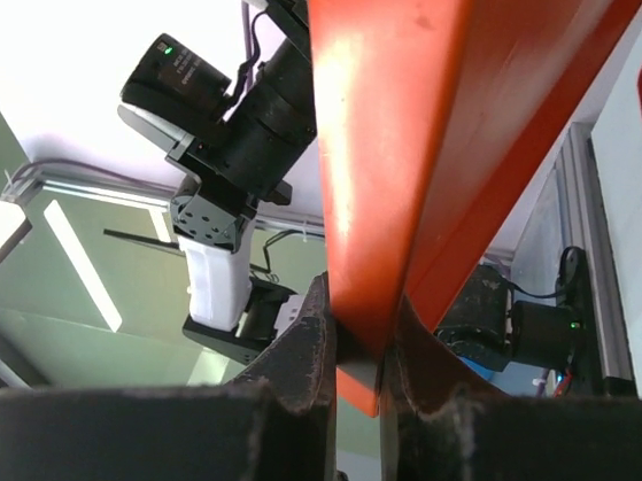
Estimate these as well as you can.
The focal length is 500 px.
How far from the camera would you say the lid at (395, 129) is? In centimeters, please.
6.5 centimetres
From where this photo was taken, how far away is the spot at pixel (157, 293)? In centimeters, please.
181.0 centimetres
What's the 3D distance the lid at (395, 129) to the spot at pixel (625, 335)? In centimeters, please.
42.9 centimetres
